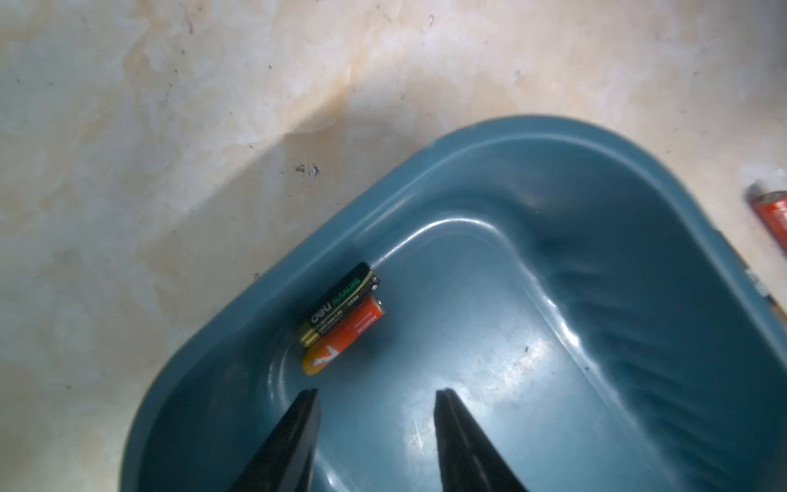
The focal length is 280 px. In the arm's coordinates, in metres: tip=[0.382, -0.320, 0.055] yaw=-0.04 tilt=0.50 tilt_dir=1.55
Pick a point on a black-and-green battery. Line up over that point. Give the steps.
Black-and-green battery: pixel (337, 305)
Going straight down, the gripper lands at: (385, 364)
Offset right in the picture ≈ -0.020 m
Offset up in the picture ≈ 0.027 m
Picture right, in the arm's axes = (cos(yaw), sin(yaw)) = (cos(-0.04), sin(-0.04)) = (0.999, -0.040)
Picture up, in the arm's axes = (-sin(yaw), cos(yaw)) = (0.040, 0.999)
Move = offset right × picture right + offset up × picture up = -0.020 × (0.999, -0.040) + 0.027 × (0.040, 0.999) = (-0.019, 0.028) m
Goal = tip + move = (0.382, -0.320) + (-0.019, 0.028) = (0.363, -0.292) m
Distance to move = √((-0.019)² + 0.028²) = 0.034 m
Lined up already (within 0.02 m)? 0.034 ≥ 0.02, so no
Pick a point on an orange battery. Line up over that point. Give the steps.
Orange battery: pixel (342, 336)
Going straight down, the gripper lands at: (385, 364)
Offset right in the picture ≈ -0.018 m
Offset up in the picture ≈ 0.015 m
Picture right, in the arm's axes = (cos(yaw), sin(yaw)) = (cos(-0.04), sin(-0.04)) = (0.999, -0.040)
Picture up, in the arm's axes = (-sin(yaw), cos(yaw)) = (0.040, 0.999)
Move = offset right × picture right + offset up × picture up = -0.018 × (0.999, -0.040) + 0.015 × (0.040, 0.999) = (-0.017, 0.016) m
Goal = tip + move = (0.382, -0.320) + (-0.017, 0.016) = (0.365, -0.304) m
Distance to move = √((-0.017)² + 0.016²) = 0.023 m
Lined up already (within 0.02 m)? 0.023 ≥ 0.02, so no
